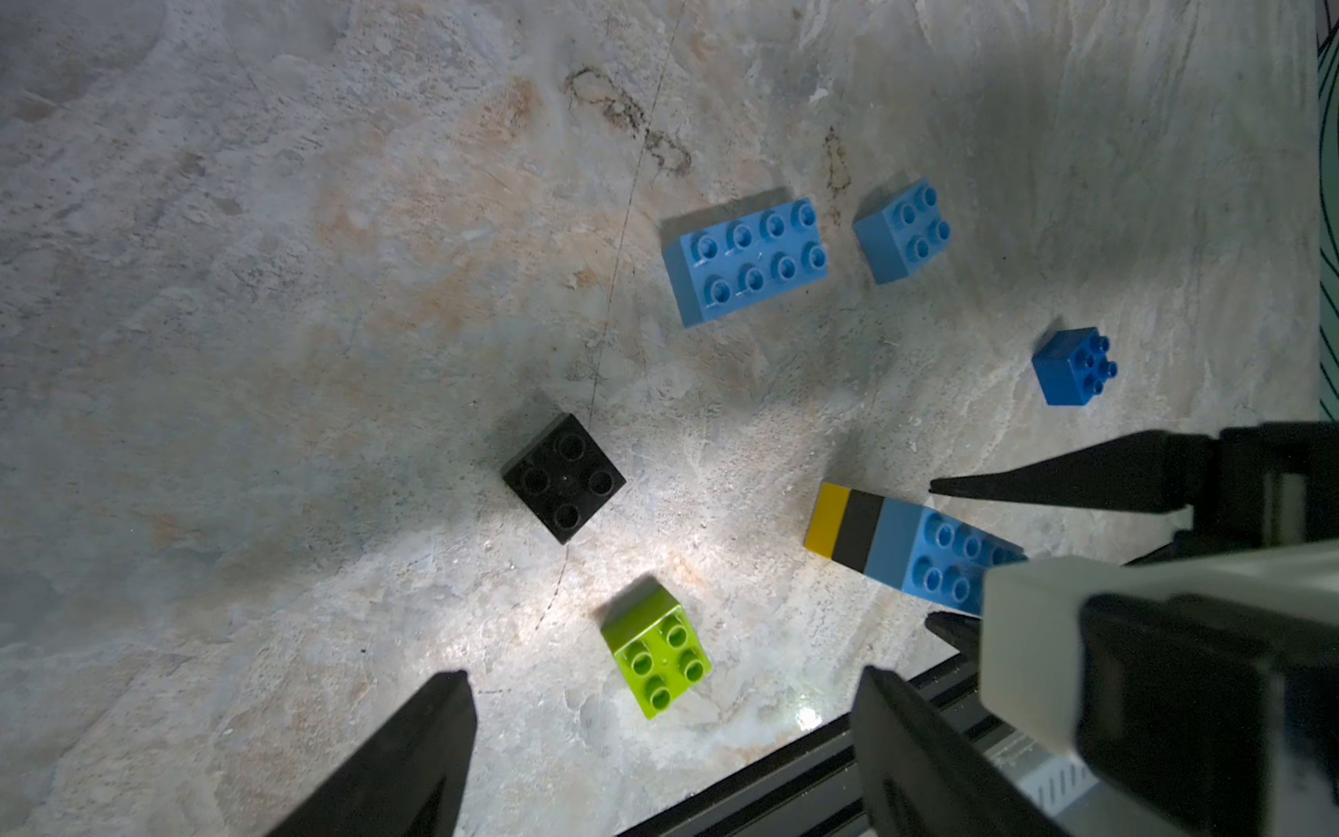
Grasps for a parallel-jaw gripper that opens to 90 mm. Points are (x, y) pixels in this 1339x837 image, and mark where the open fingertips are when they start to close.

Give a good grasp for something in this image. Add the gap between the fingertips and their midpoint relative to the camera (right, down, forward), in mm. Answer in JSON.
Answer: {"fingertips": [[596, 686], [705, 606]], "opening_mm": 53, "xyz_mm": [-4, 85, 195]}

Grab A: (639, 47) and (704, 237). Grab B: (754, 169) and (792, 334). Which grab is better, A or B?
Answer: B

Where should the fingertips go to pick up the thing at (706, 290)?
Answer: [[722, 199], [759, 330]]

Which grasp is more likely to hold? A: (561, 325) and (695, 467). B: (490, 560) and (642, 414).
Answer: B

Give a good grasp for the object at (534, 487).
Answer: [[506, 528], [614, 424]]

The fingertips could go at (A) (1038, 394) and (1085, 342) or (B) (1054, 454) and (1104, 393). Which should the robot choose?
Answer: A

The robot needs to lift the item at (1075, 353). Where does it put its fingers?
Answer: [[1046, 312], [1074, 423]]

